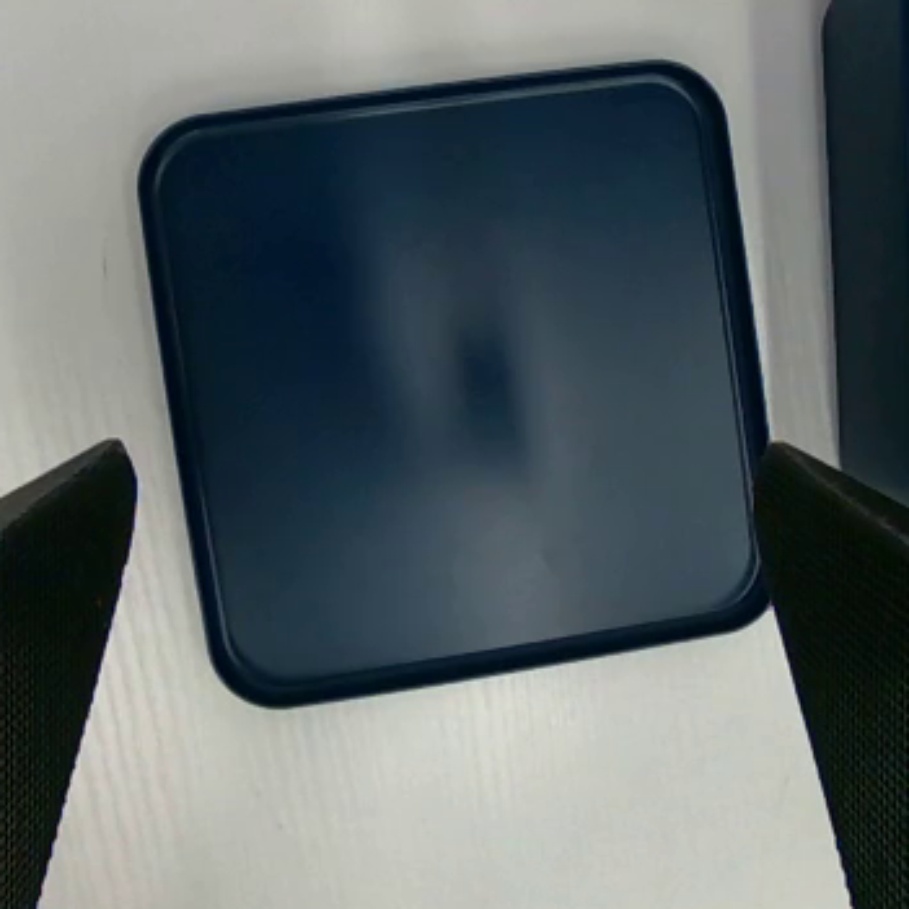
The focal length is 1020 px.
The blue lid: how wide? The blue lid: about 18.7 cm.
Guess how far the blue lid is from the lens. It's 32.5 cm away.
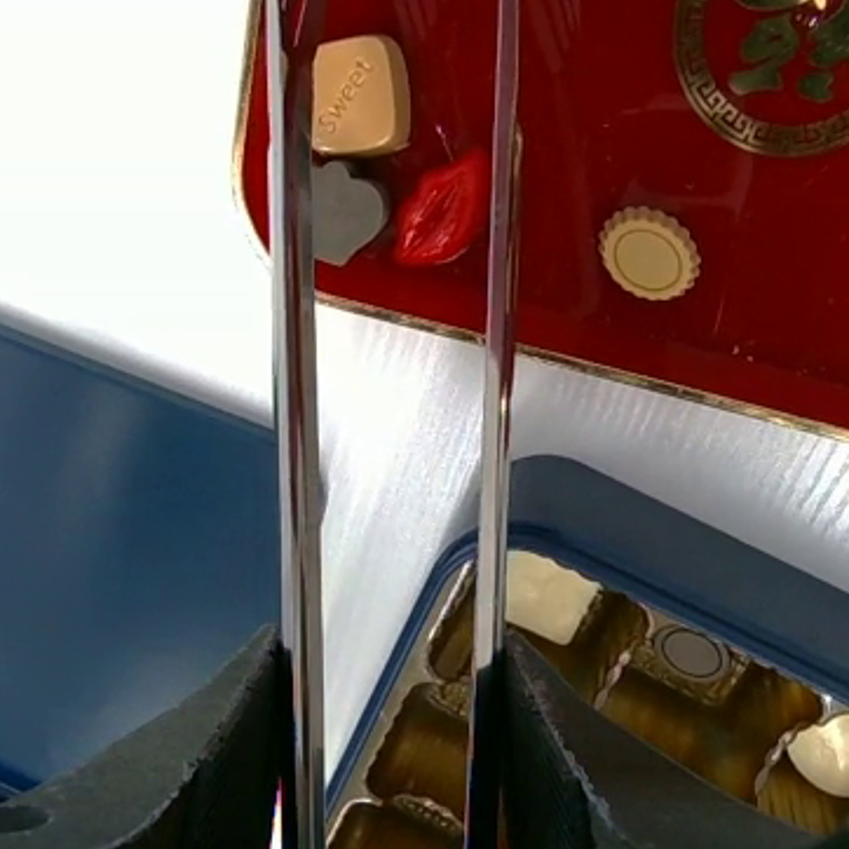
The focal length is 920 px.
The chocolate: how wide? The chocolate: about 2.3 cm.
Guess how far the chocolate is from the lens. It's 20.5 cm away.
